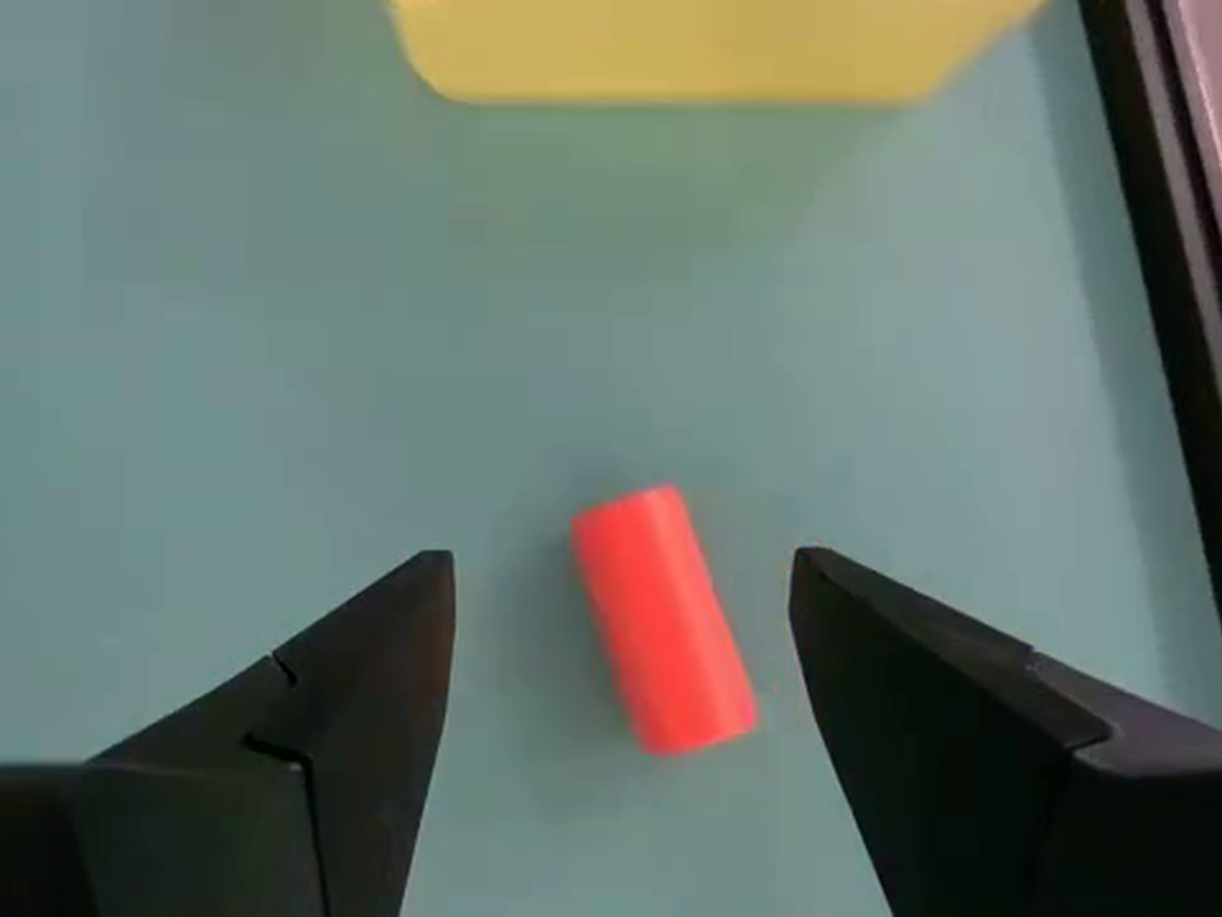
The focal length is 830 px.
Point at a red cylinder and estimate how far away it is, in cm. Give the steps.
Position in the image: (668, 640)
Edge pixels: (617, 499), (705, 744)
Size in pixels = sqrt((705 - 617)**2 + (744 - 499)**2) = 260 px
Physical size ~ 6.3 cm
Depth = focal length * physical size / size in pixels = 830 * 6.3 / 260 = 20.1 cm
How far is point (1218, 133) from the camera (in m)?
0.27
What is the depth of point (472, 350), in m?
0.24
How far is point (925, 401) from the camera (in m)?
0.25
